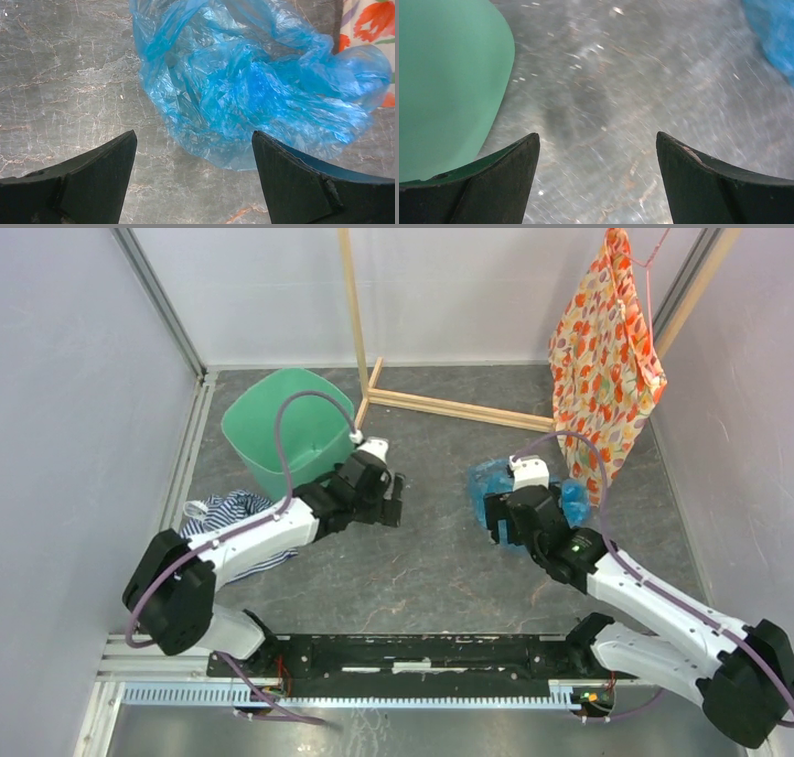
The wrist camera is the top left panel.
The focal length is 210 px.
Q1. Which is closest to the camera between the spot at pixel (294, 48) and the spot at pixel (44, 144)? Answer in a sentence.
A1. It's the spot at pixel (294, 48).

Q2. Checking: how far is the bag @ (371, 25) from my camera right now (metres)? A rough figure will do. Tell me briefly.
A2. Maybe 0.19 meters.

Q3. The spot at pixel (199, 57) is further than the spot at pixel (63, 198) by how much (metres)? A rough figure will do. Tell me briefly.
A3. By about 0.17 meters.

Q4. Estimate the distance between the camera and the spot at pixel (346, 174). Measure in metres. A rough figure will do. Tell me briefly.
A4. 0.07 meters.

